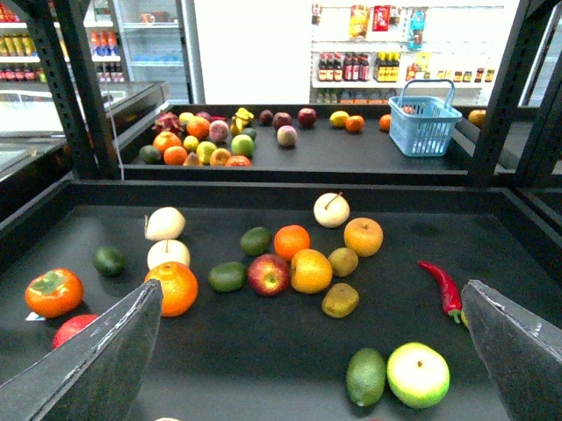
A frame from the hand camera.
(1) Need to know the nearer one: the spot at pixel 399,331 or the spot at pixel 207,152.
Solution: The spot at pixel 399,331.
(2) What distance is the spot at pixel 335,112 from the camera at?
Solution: 183.5 centimetres, roughly.
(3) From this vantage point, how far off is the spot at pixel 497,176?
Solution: 101.4 centimetres, roughly.
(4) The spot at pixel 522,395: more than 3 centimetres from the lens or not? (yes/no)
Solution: Yes.
